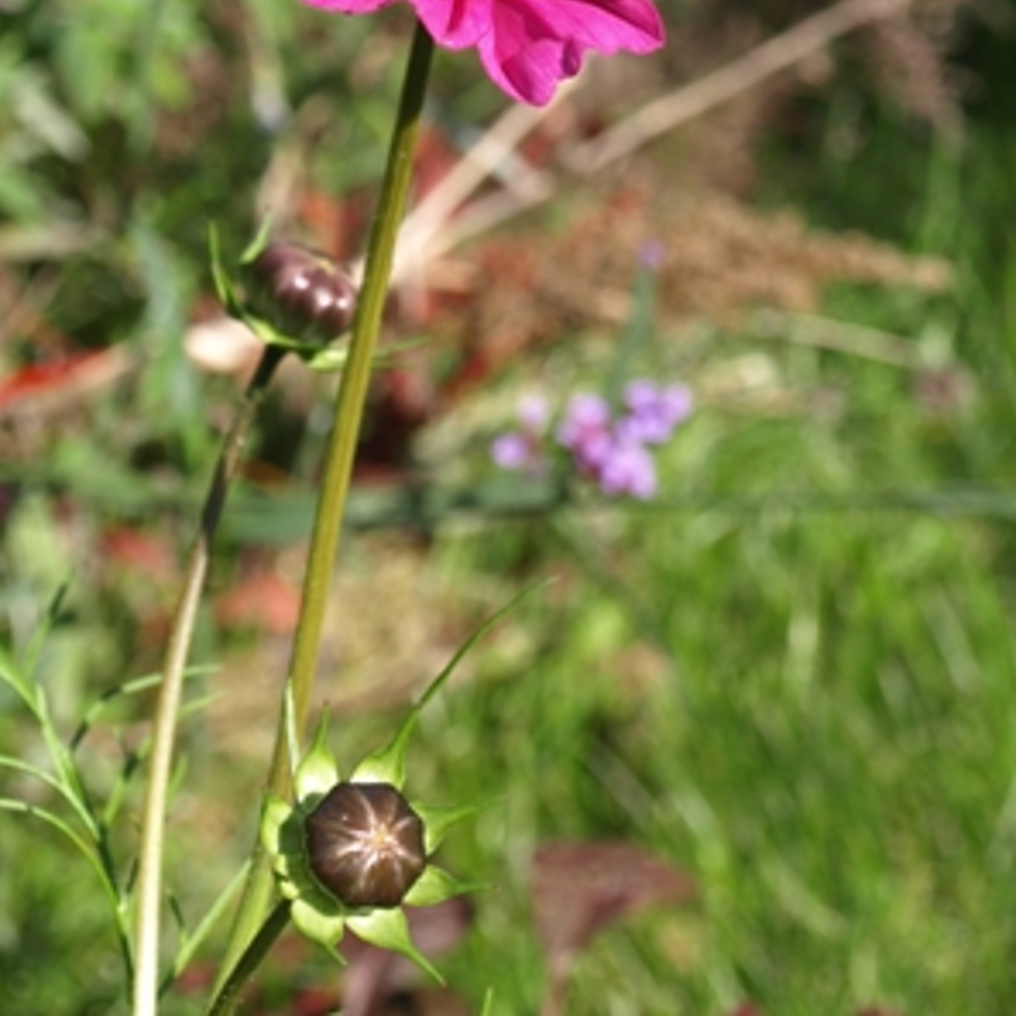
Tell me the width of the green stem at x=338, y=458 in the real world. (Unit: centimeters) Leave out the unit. 0.3
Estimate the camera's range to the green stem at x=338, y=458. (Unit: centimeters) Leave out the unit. 35.7
